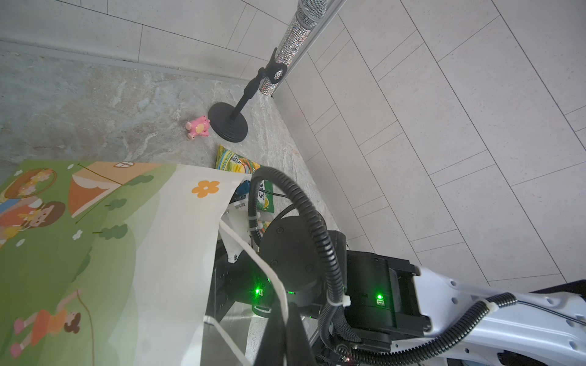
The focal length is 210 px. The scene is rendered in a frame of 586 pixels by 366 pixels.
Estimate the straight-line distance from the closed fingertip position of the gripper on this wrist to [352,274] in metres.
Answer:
0.12

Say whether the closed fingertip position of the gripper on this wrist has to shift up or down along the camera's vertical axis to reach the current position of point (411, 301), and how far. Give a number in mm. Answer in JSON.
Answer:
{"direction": "down", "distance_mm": 37}

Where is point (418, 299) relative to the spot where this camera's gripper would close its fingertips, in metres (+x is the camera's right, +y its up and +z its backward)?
(0.120, -0.036, -0.086)

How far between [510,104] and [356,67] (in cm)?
37.5

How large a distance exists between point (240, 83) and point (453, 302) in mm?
735

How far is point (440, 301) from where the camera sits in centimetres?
18.1

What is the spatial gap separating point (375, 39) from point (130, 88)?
640 millimetres

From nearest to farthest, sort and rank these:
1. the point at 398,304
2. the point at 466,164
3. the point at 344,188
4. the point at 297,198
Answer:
the point at 297,198
the point at 398,304
the point at 466,164
the point at 344,188

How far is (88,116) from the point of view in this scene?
1.206 ft

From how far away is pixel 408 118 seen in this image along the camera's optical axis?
0.58 m

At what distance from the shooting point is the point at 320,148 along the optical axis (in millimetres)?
767

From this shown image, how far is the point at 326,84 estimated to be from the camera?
2.274 feet

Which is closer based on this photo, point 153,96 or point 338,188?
point 153,96

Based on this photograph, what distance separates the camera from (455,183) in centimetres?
55.3

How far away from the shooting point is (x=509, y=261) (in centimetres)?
52.4

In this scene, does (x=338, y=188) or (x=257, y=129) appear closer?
(x=257, y=129)

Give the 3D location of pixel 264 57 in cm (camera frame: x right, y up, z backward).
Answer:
(-6.6, 44.0, -69.6)

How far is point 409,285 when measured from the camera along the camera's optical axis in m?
0.19

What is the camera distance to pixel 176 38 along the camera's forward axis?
491mm

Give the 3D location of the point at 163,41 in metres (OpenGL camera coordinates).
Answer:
(-0.284, 0.341, -0.483)

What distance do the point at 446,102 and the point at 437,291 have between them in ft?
1.74

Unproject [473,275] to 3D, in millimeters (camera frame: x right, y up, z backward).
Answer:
(542, -214, -578)

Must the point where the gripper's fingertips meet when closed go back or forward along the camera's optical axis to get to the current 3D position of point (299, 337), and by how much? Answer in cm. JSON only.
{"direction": "back", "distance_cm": 2.4}

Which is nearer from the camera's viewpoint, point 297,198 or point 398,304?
point 297,198

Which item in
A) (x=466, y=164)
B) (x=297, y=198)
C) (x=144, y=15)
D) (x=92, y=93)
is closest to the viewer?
(x=297, y=198)

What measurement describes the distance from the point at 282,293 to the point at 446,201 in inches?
26.36

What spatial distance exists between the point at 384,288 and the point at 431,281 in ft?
0.18
